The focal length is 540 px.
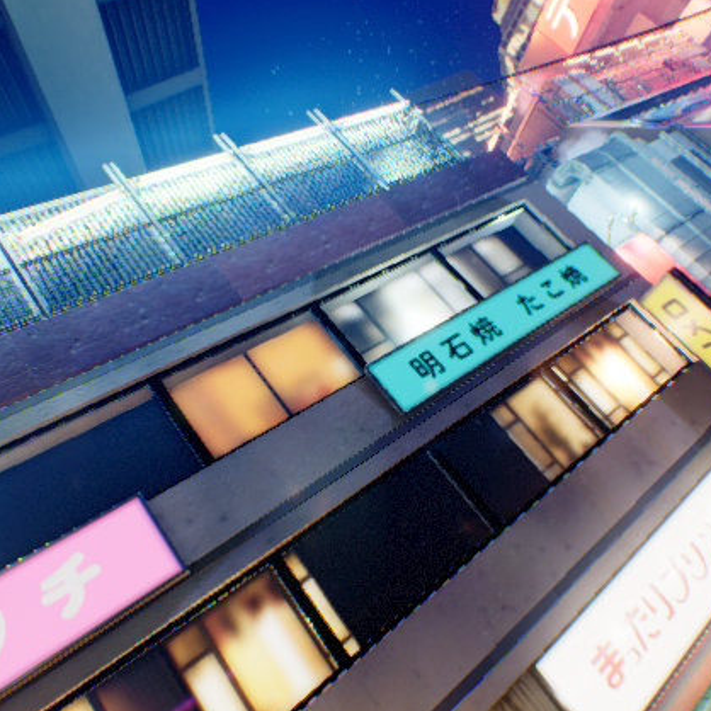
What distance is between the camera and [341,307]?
9.74 meters

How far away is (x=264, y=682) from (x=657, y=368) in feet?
29.1

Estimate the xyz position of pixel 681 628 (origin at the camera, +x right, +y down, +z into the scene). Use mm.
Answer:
(4494, 3771, 7070)

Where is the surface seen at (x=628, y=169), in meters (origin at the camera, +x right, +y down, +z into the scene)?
(7.74, -5.21, 15.40)

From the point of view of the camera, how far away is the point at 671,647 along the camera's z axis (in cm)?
690

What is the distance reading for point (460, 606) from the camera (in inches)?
261

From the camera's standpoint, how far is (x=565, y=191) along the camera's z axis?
53.8 ft

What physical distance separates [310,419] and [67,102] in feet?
46.4

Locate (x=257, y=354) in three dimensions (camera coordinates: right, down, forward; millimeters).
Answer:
(-1557, 16, 8880)

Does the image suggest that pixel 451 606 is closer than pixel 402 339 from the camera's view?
Yes

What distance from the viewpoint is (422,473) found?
8271 mm

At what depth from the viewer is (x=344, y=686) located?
592 cm

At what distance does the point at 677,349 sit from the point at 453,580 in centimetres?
656

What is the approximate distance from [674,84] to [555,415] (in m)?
29.0

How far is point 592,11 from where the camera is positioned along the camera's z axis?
4056 centimetres

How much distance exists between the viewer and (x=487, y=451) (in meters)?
8.70

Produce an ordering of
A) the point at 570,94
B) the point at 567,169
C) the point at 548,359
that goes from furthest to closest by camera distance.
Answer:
the point at 570,94 → the point at 567,169 → the point at 548,359

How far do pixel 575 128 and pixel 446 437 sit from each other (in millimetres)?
19158

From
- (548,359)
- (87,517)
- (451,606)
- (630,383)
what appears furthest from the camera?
(630,383)

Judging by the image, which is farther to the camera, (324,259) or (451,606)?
(324,259)

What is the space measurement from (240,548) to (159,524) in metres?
0.99

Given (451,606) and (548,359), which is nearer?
(451,606)

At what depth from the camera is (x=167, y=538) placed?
635 cm
